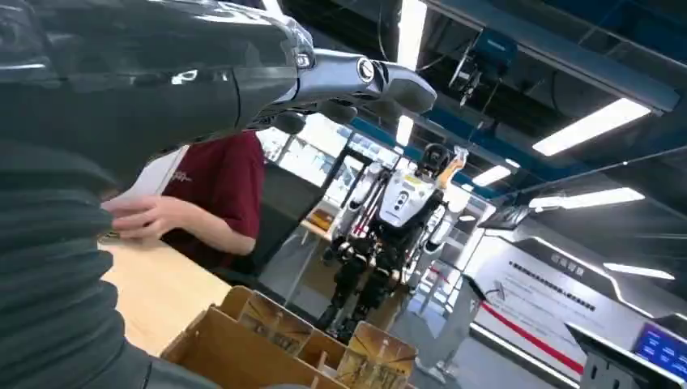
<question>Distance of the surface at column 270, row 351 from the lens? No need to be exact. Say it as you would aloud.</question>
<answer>two hundred fifty-two millimetres</answer>
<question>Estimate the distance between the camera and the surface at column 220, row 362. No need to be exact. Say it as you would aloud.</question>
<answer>two hundred fifty-six millimetres</answer>
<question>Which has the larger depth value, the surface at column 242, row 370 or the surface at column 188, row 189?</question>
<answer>the surface at column 188, row 189</answer>
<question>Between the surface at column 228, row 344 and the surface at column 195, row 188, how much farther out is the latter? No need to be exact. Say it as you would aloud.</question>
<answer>six hundred millimetres</answer>
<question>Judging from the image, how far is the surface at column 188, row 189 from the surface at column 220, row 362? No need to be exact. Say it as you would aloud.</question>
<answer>six hundred eighty-two millimetres</answer>
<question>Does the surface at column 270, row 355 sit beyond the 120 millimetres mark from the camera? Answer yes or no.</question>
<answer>yes</answer>
